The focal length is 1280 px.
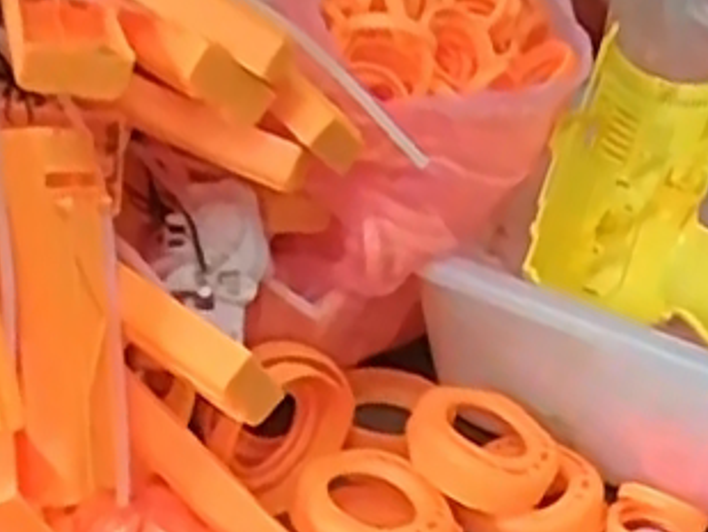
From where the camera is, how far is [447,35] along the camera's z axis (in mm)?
511

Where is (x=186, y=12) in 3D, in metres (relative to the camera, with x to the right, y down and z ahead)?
(-0.051, -0.078, 0.392)

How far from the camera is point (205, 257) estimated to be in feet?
1.514

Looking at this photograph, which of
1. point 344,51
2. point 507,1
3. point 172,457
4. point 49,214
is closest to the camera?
point 49,214

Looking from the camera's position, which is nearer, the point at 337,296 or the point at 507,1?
the point at 337,296

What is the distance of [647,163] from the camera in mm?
541

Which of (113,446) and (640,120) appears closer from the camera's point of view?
(113,446)

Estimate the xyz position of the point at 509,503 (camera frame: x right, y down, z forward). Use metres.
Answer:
(0.057, 0.086, 0.465)

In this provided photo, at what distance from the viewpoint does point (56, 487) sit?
0.376m

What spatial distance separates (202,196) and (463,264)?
102mm

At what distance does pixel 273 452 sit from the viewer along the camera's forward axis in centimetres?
50.1

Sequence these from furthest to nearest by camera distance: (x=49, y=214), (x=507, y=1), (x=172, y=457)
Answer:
(x=507, y=1), (x=172, y=457), (x=49, y=214)

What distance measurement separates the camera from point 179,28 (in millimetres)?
393

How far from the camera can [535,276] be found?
491 millimetres

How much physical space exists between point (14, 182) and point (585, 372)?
22.2 centimetres

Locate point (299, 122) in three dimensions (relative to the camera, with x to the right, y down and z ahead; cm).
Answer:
(-1.8, -4.8, 42.6)

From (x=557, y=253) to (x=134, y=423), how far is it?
19.0 centimetres

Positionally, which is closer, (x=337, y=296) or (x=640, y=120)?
(x=337, y=296)

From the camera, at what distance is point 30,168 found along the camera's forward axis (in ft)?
1.218

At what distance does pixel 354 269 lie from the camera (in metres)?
0.484

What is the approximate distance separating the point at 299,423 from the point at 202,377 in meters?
0.111

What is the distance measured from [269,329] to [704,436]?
0.542 ft

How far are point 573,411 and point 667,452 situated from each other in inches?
1.58
